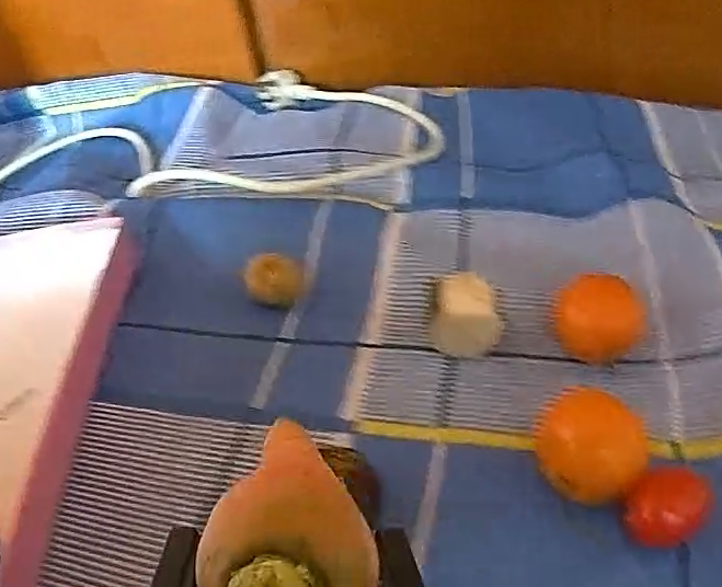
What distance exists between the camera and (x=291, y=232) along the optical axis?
35.9 centimetres

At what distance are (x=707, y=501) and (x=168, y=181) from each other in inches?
13.28

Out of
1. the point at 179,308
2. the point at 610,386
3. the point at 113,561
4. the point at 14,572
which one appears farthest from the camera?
the point at 179,308

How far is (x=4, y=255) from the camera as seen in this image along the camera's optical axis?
1.169 ft

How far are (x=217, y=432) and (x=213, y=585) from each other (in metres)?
0.177

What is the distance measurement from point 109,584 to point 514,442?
15.8 cm

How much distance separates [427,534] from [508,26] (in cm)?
38.0

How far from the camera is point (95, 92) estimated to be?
0.529 meters

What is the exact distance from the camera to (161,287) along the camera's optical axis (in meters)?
0.346

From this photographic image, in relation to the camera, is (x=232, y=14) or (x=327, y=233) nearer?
(x=327, y=233)

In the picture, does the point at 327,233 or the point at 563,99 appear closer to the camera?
the point at 327,233

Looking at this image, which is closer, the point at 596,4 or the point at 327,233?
the point at 327,233

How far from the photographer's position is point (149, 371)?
298 mm

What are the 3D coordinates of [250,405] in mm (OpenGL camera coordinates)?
(-46, -47, -277)

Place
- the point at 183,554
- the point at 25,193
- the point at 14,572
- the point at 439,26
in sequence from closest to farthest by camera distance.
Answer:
the point at 183,554 < the point at 14,572 < the point at 25,193 < the point at 439,26

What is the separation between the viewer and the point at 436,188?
0.378 meters

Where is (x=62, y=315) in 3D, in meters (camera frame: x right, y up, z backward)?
(-0.156, -0.010, -0.331)

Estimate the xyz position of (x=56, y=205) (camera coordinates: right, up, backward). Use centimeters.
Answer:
(-19.2, 6.0, -39.9)

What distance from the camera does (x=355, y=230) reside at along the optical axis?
0.357 meters

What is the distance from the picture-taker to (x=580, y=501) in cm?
21.2

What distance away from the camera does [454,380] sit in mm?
276

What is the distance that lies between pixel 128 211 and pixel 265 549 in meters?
0.319

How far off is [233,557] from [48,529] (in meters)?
0.168
